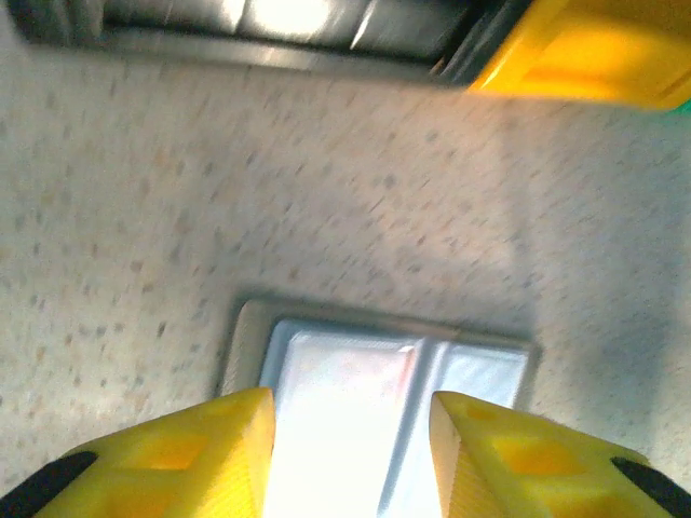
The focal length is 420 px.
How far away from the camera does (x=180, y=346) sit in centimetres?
13.9

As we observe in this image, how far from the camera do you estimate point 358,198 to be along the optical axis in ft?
0.52

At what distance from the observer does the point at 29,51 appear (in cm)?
10.9

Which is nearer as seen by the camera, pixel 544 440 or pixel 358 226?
pixel 544 440

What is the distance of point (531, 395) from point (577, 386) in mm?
40

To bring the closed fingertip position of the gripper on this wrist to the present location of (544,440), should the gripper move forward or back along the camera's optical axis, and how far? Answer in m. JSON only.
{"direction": "back", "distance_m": 0.024}

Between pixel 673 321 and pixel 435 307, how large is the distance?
0.21 meters

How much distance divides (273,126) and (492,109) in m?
0.10

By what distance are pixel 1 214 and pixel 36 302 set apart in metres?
0.03

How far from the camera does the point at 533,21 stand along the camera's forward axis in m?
0.12

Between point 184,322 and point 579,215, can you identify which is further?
point 579,215

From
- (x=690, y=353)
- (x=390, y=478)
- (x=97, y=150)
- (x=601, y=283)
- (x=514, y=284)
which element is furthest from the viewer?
(x=690, y=353)

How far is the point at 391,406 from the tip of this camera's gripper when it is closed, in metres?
0.08

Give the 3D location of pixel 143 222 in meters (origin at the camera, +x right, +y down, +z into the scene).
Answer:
(-0.062, -0.011, 0.128)

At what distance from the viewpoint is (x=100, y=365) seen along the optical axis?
129 mm

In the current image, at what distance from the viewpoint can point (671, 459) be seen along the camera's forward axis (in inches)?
12.57

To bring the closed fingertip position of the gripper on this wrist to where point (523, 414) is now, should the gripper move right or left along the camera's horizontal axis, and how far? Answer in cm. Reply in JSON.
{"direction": "right", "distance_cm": 3.2}

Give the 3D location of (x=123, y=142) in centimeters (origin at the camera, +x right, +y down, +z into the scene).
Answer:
(-6.5, -3.4, 12.2)

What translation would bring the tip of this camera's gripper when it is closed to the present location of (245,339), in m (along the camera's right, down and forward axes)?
(-0.037, -0.006, 0.056)

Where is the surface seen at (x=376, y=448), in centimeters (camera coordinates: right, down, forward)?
(1.3, 7.8, 17.2)

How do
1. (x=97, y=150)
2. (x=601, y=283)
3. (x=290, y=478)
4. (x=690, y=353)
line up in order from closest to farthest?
(x=97, y=150) < (x=290, y=478) < (x=601, y=283) < (x=690, y=353)

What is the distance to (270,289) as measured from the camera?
15.0 centimetres

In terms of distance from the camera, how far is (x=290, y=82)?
14.0 centimetres

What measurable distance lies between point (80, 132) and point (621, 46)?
0.18 m

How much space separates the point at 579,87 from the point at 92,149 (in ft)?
0.55

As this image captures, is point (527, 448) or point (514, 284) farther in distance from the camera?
point (514, 284)

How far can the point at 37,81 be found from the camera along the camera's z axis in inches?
4.34
